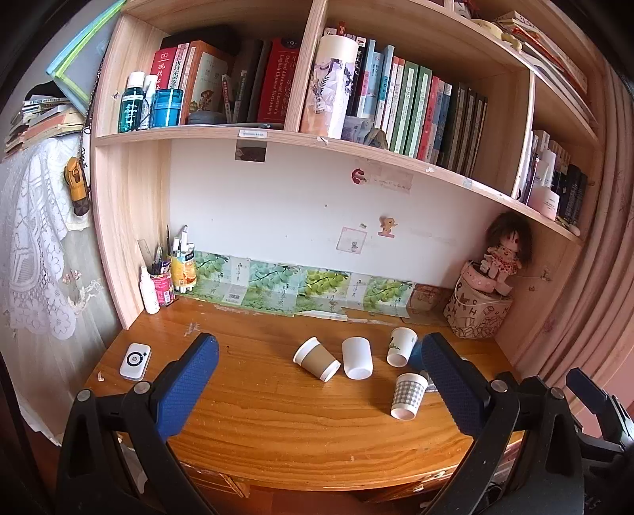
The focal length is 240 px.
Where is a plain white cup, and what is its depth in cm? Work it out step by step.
Position in the image: (357, 357)
Endpoints: (342, 360), (372, 356)
Size in pixels = √((372 − 342)² + (360 − 356)²) = 30 px
Real size ≈ 6.5 cm
Depth = focal length × real size ÷ size in pixels = 240 × 6.5 ÷ 30 = 52.0 cm
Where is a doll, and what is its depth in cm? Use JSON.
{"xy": [502, 259], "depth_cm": 59.6}
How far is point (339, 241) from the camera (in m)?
0.680
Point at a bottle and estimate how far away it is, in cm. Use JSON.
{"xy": [150, 294], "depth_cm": 52.2}
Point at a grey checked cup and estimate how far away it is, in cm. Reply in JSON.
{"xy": [409, 395], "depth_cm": 41.0}
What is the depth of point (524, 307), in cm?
56.5
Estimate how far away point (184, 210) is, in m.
0.628
